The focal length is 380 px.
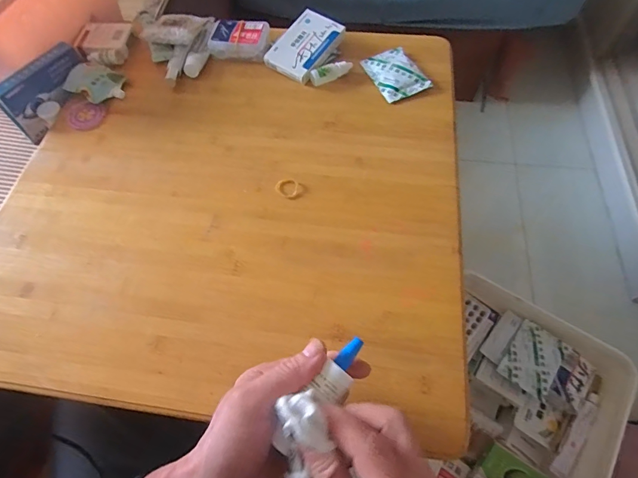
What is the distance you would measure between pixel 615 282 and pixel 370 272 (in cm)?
91.4

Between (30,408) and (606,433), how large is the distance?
778 millimetres

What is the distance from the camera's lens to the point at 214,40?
582mm

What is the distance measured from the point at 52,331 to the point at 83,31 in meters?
0.499

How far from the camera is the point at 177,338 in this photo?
1.251 ft

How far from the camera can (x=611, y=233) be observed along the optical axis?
1.037 meters

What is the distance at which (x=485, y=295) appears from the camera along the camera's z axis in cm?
58.6

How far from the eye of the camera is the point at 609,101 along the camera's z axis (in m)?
1.152

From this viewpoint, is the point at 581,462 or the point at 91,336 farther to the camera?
the point at 581,462

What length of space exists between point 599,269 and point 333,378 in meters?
1.084

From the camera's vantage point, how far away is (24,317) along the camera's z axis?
0.391 m

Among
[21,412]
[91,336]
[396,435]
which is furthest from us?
[21,412]

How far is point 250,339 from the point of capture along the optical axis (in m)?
0.382

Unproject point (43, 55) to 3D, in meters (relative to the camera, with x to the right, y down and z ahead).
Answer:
(-0.408, -0.270, 0.549)

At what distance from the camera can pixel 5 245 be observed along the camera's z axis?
1.442 ft

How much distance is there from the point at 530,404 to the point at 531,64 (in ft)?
4.043

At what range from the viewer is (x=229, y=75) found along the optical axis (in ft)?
1.885

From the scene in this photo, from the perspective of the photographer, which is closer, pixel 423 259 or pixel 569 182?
pixel 423 259

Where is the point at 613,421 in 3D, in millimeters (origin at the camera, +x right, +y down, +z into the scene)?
(385, 239, 502)

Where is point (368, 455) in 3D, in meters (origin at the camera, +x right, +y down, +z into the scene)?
(0.030, 0.133, 0.229)

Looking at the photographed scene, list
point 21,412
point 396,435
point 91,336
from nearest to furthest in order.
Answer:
point 396,435
point 91,336
point 21,412

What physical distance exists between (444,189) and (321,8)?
0.884m

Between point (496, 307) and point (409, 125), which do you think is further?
point (496, 307)
